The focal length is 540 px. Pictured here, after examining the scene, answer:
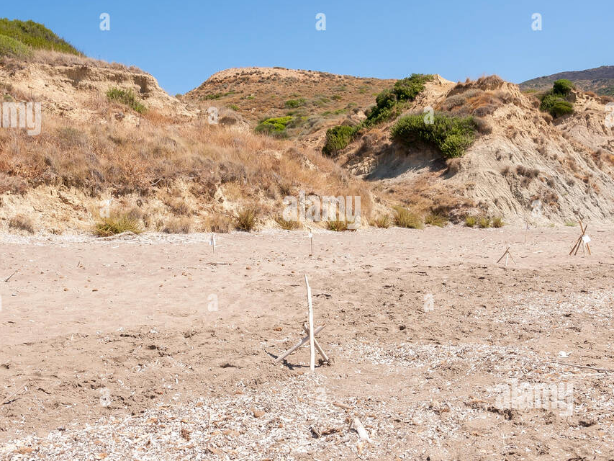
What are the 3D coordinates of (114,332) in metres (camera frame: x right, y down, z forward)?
(-2.20, 1.17, 6.25)

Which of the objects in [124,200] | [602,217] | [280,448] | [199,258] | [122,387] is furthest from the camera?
[602,217]

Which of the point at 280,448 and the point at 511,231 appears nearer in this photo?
the point at 280,448

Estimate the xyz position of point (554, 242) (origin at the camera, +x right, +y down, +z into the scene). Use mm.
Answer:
(6929, 335, 15022)

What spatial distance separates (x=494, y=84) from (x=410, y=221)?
12.6m

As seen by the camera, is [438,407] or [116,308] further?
[116,308]

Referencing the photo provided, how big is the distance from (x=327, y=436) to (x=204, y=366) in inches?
71.4

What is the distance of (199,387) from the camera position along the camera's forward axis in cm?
503

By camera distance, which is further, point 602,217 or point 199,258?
point 602,217

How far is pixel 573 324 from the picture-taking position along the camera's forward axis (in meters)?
6.67

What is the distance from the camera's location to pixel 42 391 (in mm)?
4786

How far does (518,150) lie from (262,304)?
18.3m

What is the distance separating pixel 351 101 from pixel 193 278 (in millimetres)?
40824

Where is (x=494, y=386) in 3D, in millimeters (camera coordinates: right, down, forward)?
(1698, 1408, 4836)

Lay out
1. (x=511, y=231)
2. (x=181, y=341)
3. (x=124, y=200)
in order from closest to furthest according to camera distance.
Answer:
1. (x=181, y=341)
2. (x=124, y=200)
3. (x=511, y=231)

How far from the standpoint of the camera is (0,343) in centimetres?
578

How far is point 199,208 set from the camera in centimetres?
1449

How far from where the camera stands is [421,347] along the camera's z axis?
19.8 ft

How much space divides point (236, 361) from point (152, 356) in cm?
88

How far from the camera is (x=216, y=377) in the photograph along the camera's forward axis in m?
5.23

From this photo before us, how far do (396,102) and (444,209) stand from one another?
11.7 m

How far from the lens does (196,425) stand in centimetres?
434

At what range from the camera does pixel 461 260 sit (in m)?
11.2
